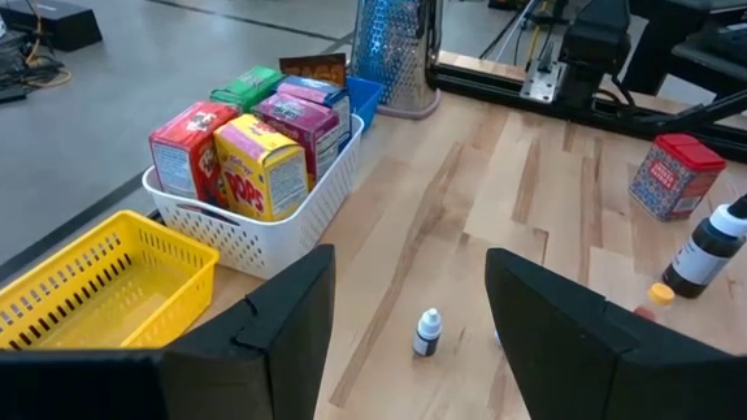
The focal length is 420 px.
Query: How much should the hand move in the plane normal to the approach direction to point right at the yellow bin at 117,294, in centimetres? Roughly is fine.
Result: 23 to the left, 15 down
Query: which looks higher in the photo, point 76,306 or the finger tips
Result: the finger tips
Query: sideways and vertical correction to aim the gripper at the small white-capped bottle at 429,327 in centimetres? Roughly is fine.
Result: 3 to the right, 15 down
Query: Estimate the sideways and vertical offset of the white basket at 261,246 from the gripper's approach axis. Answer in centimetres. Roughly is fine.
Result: 10 to the left, 11 down
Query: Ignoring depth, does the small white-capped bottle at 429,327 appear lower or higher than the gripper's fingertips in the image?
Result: lower
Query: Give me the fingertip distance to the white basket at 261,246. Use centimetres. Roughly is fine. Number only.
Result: 26
